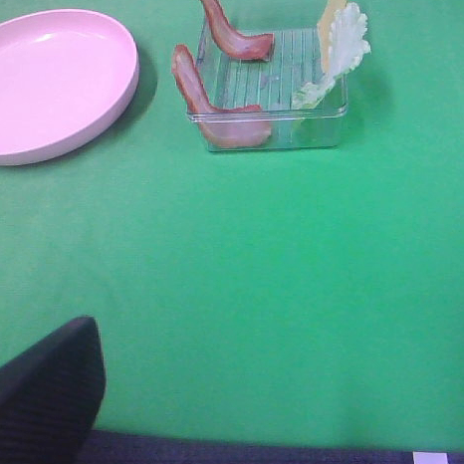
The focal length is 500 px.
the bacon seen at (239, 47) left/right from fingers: left 4 cm
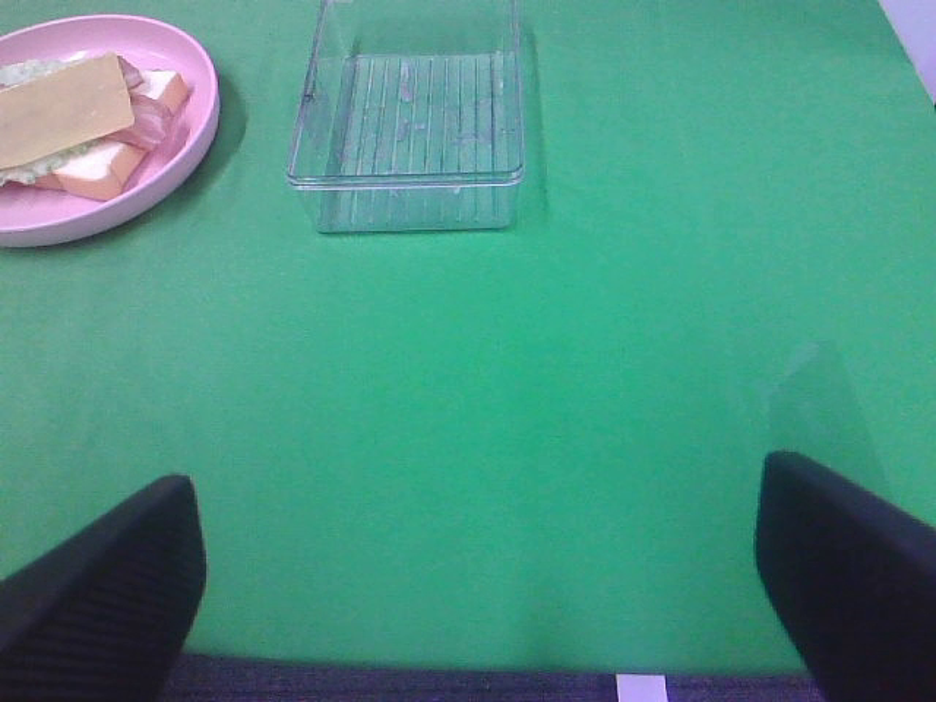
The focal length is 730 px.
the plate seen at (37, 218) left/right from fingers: left 25 cm
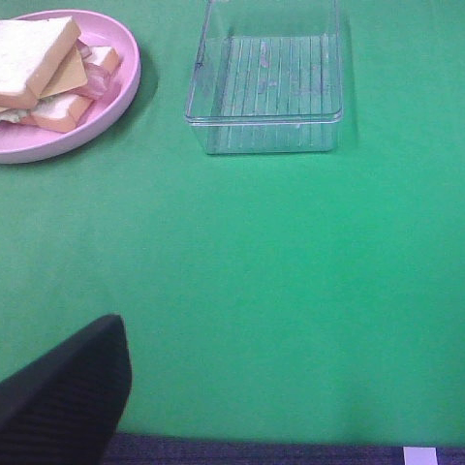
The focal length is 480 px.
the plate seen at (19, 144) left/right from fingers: left 25 cm
